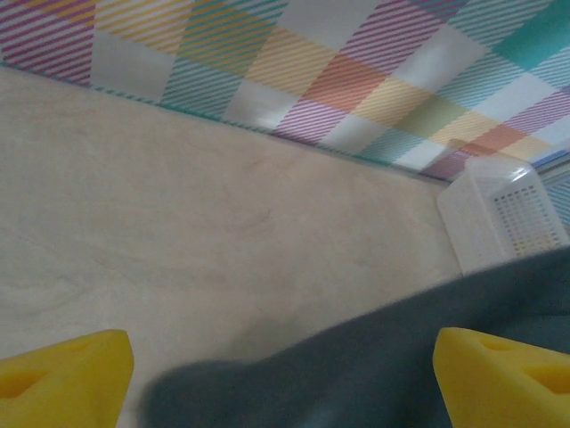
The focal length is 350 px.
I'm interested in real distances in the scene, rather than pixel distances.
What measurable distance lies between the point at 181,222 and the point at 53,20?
0.246m

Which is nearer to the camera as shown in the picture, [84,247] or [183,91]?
[84,247]

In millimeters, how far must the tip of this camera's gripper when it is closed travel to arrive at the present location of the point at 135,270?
324

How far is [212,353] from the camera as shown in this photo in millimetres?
384

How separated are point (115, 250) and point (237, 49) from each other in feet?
0.873

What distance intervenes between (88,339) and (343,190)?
1.715 ft

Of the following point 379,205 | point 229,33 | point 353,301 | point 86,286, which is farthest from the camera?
point 379,205

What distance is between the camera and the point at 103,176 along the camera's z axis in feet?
1.299

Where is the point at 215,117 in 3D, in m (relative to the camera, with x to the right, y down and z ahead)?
(-0.095, -0.144, 0.514)

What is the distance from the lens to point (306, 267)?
1.597ft

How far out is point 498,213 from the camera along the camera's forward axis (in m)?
0.775

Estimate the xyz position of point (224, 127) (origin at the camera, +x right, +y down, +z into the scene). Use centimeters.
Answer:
(-8.0, -12.6, 50.7)

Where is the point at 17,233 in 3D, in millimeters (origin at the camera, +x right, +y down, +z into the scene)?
(-255, 17, 335)

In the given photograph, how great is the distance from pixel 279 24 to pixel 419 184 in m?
0.441

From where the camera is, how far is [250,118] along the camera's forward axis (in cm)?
52.4

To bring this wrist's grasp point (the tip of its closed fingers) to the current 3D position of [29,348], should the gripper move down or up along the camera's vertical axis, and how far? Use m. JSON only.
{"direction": "down", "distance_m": 0.084}

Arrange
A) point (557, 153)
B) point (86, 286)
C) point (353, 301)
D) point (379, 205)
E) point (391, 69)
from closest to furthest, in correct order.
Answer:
point (86, 286) → point (391, 69) → point (353, 301) → point (379, 205) → point (557, 153)

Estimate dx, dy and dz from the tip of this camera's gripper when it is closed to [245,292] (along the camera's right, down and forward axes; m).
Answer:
(-0.043, 0.059, 0.337)

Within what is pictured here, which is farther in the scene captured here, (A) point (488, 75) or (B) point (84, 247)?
(A) point (488, 75)

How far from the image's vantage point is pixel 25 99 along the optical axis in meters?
0.384

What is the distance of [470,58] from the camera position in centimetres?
44.8

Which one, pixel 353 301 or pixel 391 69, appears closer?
pixel 391 69

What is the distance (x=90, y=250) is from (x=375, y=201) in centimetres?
44.3

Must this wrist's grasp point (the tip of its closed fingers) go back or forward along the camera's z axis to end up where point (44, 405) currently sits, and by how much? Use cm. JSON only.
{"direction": "back", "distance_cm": 3.2}

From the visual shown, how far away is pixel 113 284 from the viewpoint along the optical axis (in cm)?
36.1

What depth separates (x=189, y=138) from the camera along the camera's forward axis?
0.470 metres

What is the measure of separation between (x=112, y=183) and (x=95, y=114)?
0.092m
